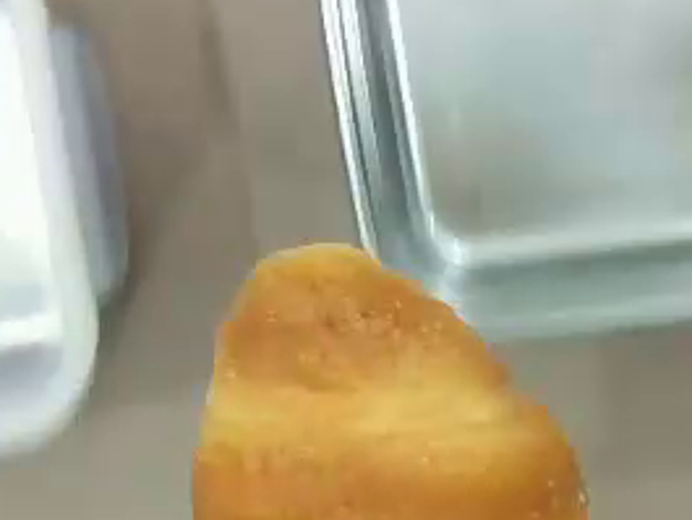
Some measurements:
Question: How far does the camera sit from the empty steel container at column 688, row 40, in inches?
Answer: I'd estimate 10.4 in.

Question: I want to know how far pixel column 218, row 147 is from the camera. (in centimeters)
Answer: About 28.5 cm.

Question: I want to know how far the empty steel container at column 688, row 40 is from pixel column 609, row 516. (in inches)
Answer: 6.0 in

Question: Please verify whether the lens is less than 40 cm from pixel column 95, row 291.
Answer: yes

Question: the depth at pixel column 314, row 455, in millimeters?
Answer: It's roughly 99 mm from the lens.

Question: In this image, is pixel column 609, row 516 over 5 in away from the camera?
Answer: yes

